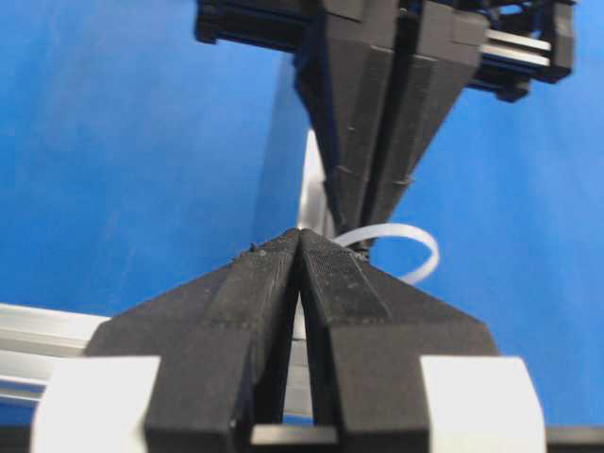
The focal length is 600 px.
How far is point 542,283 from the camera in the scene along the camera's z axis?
29.6 centimetres

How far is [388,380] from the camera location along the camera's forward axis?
6.6cm

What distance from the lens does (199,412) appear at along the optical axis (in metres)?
0.062

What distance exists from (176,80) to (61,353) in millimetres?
191

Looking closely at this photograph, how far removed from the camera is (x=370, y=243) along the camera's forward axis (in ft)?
0.708

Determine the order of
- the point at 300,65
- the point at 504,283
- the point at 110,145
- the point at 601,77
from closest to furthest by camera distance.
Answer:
the point at 300,65, the point at 504,283, the point at 110,145, the point at 601,77

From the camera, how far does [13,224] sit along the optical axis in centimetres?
28.6

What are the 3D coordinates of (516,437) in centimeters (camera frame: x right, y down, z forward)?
(2.3, 2.2, 6.0)

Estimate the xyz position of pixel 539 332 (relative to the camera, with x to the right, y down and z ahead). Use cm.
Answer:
(11.5, 5.1, 27.9)

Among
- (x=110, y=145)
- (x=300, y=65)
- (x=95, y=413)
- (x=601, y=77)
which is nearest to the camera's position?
(x=95, y=413)

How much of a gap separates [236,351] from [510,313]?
24.1 centimetres

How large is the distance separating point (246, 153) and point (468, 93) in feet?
0.493

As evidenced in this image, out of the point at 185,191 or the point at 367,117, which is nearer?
the point at 367,117

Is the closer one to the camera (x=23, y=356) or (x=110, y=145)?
(x=23, y=356)

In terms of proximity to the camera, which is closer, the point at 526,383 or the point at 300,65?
the point at 526,383

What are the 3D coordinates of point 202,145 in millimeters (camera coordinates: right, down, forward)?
(-49, -42, 329)

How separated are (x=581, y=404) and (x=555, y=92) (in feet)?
0.692

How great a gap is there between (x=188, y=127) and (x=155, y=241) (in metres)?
0.078

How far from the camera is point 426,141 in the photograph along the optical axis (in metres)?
0.211

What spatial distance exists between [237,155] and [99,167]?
0.072m

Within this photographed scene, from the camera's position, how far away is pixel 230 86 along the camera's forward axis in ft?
1.181

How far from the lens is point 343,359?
0.070 m

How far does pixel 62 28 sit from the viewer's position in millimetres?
377
